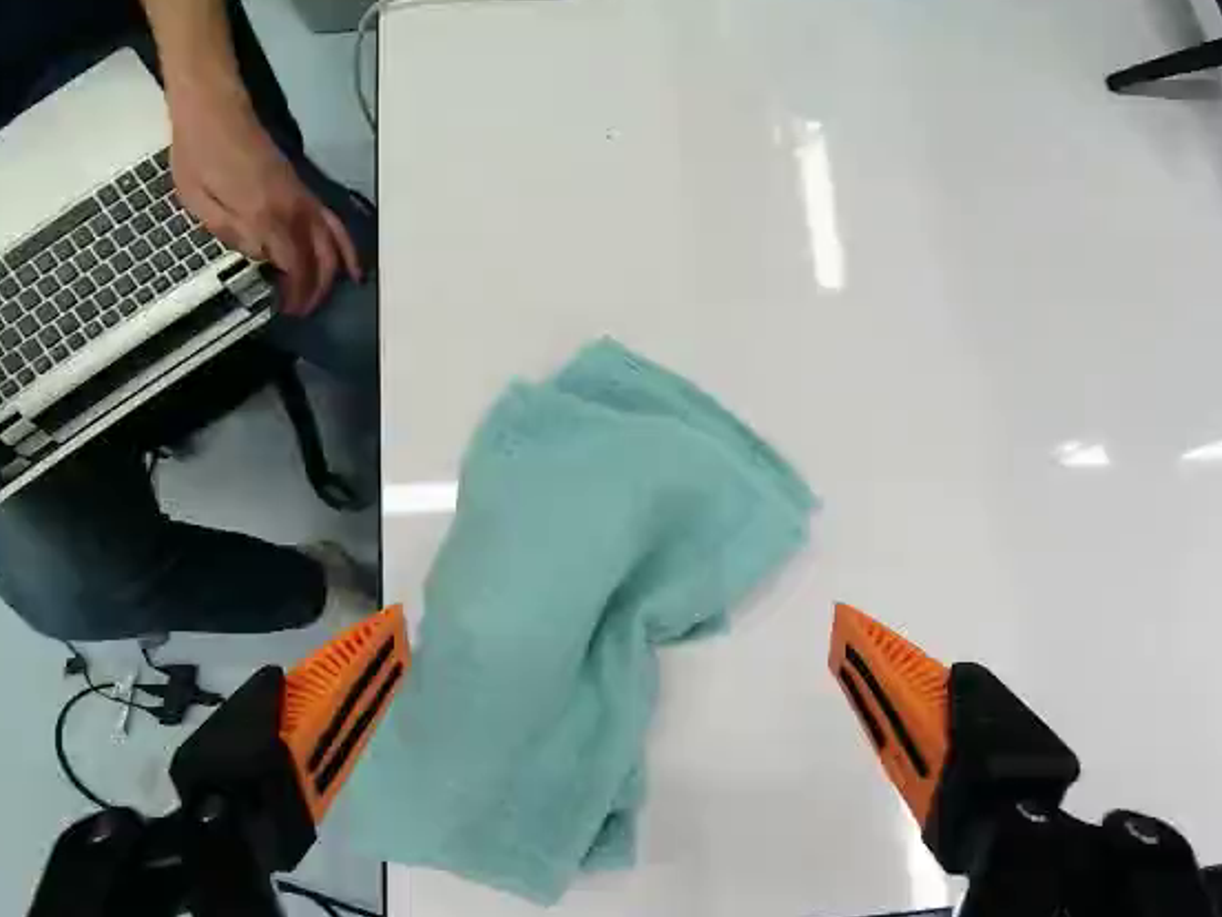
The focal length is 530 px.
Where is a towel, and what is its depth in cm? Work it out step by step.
Location: (578, 592)
Edge pixels: (433, 868), (693, 387)
Span in the image = sqrt((693 - 433)^2 + (868 - 387)^2) = 547 px
Real span ≈ 24.1 cm
Depth = focal length * real span / span in the image = 530 * 24.1 / 547 = 23.4 cm
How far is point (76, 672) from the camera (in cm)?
99.0
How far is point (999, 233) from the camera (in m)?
0.29
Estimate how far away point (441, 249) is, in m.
0.30
